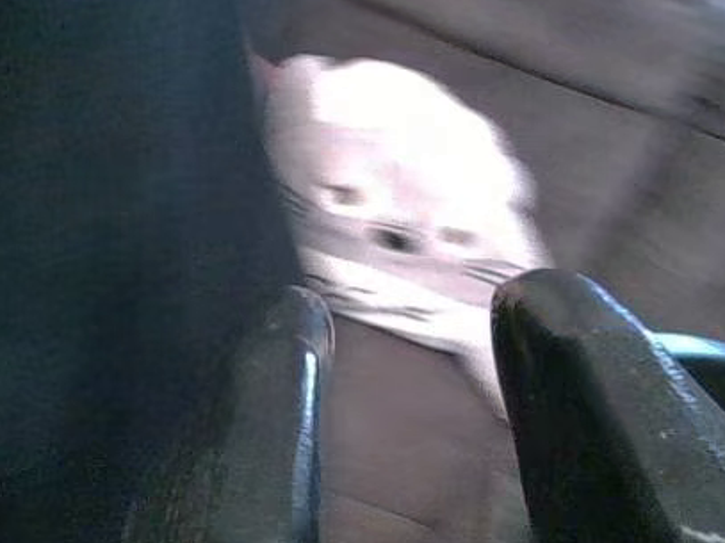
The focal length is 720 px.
- Give me the range from the camera to pixel (373, 324). (Unit: centimeters) No need to be exact.
- Roughly 77 centimetres.
- Pixel (597, 22) further away than pixel (688, 499)? Return a boolean.
- True
- distance from camera to pixel (558, 285) (centimeters)? No need to be exact.
- Roughly 9 centimetres.
